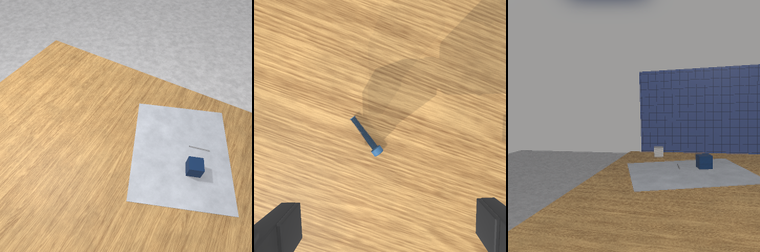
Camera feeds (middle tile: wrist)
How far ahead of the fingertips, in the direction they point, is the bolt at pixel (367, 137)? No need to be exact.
5 centimetres forward.
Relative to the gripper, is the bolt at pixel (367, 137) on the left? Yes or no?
Yes
